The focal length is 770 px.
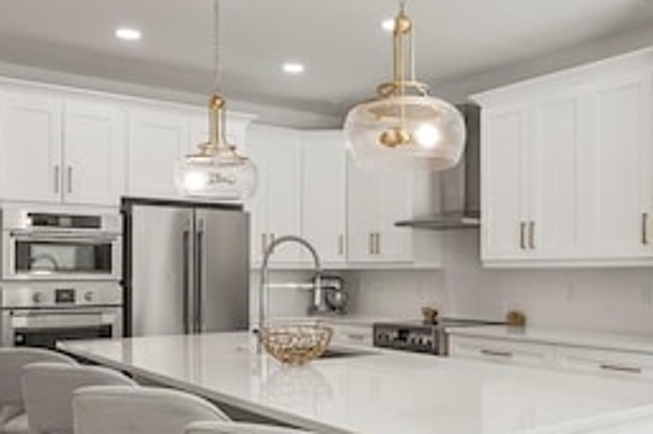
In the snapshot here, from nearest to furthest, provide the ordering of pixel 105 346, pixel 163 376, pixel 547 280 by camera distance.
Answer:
1. pixel 163 376
2. pixel 105 346
3. pixel 547 280

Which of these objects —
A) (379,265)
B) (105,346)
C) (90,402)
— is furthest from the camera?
(379,265)

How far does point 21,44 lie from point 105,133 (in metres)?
0.70

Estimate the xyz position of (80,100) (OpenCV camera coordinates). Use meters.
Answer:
(-1.55, -0.73, 5.22)

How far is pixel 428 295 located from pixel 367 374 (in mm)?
3397

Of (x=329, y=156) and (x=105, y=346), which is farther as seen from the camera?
(x=329, y=156)

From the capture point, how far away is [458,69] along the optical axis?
5478mm

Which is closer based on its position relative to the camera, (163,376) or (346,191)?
(163,376)

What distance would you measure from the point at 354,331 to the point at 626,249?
88.9 inches

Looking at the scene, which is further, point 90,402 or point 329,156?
point 329,156

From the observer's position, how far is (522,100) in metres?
4.67

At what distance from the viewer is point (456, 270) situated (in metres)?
5.72

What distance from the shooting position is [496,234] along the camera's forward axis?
4.85 meters

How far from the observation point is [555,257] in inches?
174

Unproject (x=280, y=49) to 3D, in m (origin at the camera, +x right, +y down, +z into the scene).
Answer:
(-0.26, -1.06, 5.06)

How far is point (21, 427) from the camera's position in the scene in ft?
10.6

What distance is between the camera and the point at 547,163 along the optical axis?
14.8 feet

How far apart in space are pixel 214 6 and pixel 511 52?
1.92 metres

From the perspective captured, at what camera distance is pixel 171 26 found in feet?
15.2

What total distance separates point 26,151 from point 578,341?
3.49 meters

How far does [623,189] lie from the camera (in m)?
4.05

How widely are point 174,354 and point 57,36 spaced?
96.4 inches

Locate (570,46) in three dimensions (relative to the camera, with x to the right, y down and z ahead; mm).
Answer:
(1561, -1074, 4814)
